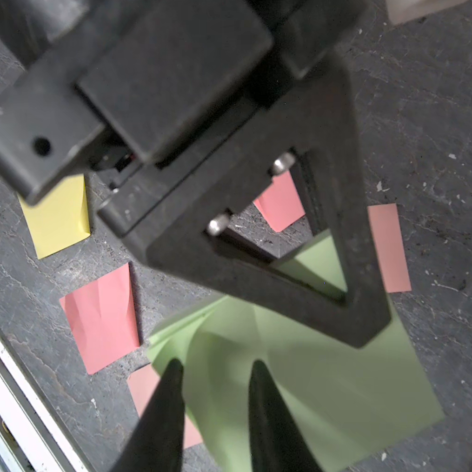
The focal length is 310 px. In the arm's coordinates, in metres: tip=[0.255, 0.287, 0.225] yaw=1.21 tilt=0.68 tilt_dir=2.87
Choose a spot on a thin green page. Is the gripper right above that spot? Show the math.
Thin green page: pixel (359, 397)
Going straight down, the gripper lands at: (223, 367)
Error right in the picture ≈ 0.046 m
Error up in the picture ≈ -0.011 m
Picture right, in the arm's axes = (cos(yaw), sin(yaw)) = (cos(1.21), sin(1.21)) = (0.353, 0.936)
Picture up, in the arm's axes = (-sin(yaw), cos(yaw)) = (-0.936, 0.353)
Move = error right × picture right + error up × picture up = 0.046 × (0.353, 0.936) + (-0.011) × (-0.936, 0.353) = (0.027, 0.039) m
Goal = tip + move = (0.255, 0.287) + (0.027, 0.039) = (0.282, 0.326) m
Distance to move = √(0.027² + 0.039²) = 0.047 m
Lined up (within 0.02 m)? 0.047 ≥ 0.02, so no
